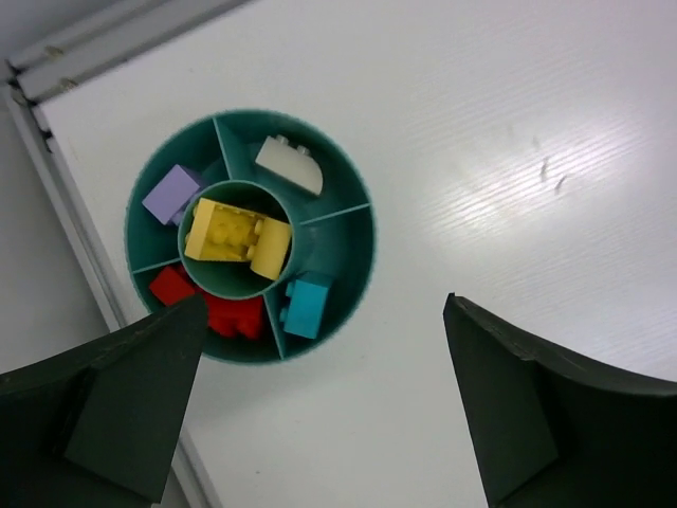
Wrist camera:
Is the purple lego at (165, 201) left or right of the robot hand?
I'd say left.

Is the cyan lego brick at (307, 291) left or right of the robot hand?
I'd say left.

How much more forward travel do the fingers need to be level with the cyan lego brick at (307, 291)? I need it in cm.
Around 5.9 centimeters forward.

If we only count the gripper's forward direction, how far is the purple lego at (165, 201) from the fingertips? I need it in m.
The purple lego at (165, 201): 0.100 meters.

